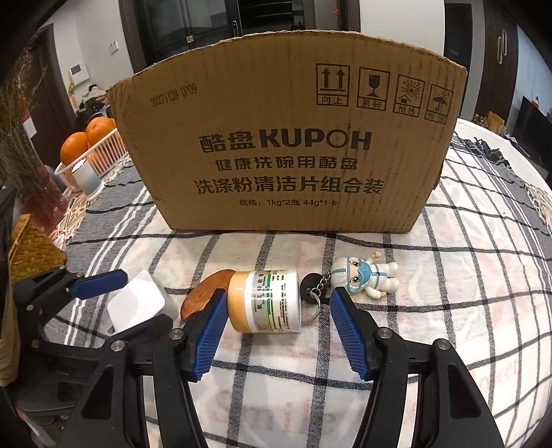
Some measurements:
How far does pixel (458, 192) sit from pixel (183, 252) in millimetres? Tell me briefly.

Approximately 338mm.

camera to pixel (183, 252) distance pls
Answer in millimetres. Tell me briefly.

Maybe 184mm.

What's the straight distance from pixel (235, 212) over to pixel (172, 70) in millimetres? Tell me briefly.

About 116mm, straight-line.

